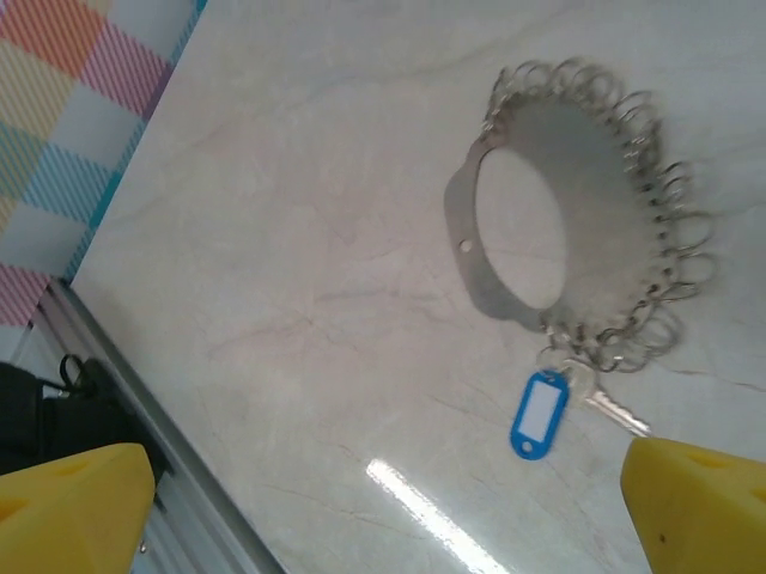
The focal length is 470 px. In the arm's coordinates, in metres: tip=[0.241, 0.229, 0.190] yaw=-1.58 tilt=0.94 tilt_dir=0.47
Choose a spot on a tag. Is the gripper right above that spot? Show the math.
Tag: at (539, 414)
Where the gripper would land: (575, 455)
Error right in the image ≈ -0.015 m
Error up in the image ≈ 0.022 m
Image right, in the arm's axes = (cos(yaw), sin(yaw)) = (cos(-1.58), sin(-1.58)) = (-0.009, -1.000)
Image up, in the arm's axes = (-sin(yaw), cos(yaw)) = (1.000, -0.009)
Move = error right × image right + error up × image up = -0.015 × (-0.009, -1.000) + 0.022 × (1.000, -0.009) = (0.022, 0.015) m
New position = tip + move = (0.241, 0.229) + (0.022, 0.015) = (0.263, 0.244) m
Distance to move = √(0.022² + 0.015²) = 0.027 m
Lined up (within 0.02 m)? 0.027 ≥ 0.02, so no
